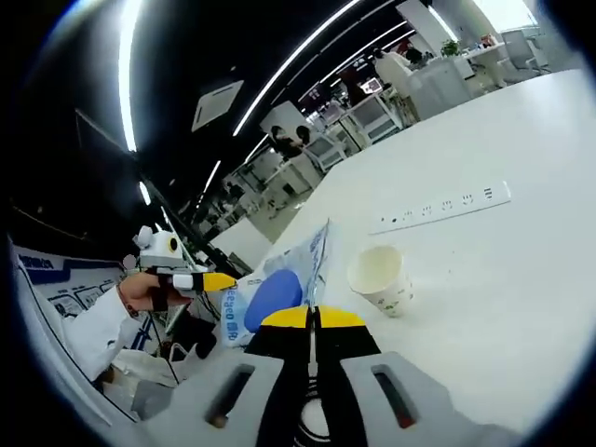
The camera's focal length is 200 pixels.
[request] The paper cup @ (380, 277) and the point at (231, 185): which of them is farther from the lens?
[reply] The point at (231, 185) is farther.
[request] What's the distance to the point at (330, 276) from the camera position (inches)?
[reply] Close to 15.3 in.
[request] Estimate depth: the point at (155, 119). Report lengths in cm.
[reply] Somewhere near 190.3 cm.
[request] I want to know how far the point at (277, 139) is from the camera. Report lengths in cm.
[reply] 351.8 cm, roughly.
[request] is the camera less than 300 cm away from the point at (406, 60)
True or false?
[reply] true
